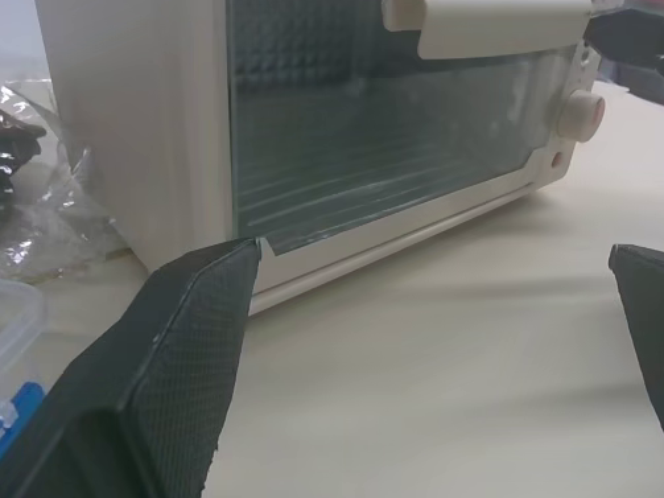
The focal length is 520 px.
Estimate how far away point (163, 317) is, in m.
0.066
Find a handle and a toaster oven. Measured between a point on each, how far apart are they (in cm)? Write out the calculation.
Handle: pixel (467, 20), depth ~ 20.5 cm
Toaster oven: pixel (203, 77), depth ~ 16.5 cm
Gap across the image ~ 9.5 cm
Depth gap = 20.5 - 16.5 = 4.0 cm
Total distance = sqrt(gap across the image**2 + depth gap**2) = sqrt(9.5**2 + 4.0**2) = 10.3 cm
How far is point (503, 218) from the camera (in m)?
0.375
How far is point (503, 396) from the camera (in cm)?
24.1
